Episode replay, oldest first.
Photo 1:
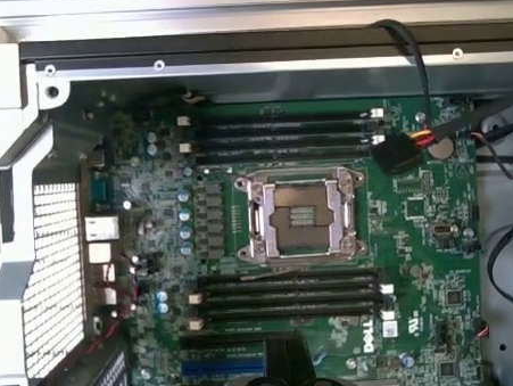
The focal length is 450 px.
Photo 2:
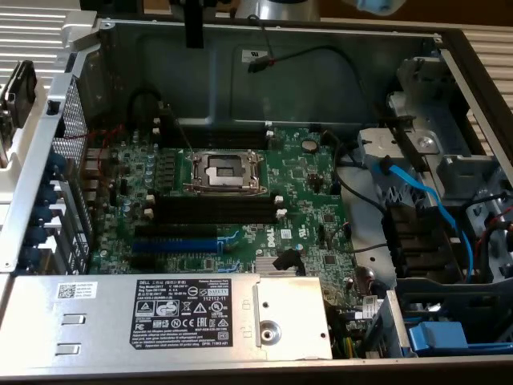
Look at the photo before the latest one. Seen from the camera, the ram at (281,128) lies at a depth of 14 inches.
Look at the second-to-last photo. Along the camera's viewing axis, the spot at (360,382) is 14 inches out.
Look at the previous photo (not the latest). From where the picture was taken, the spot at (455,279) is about 14 inches away.
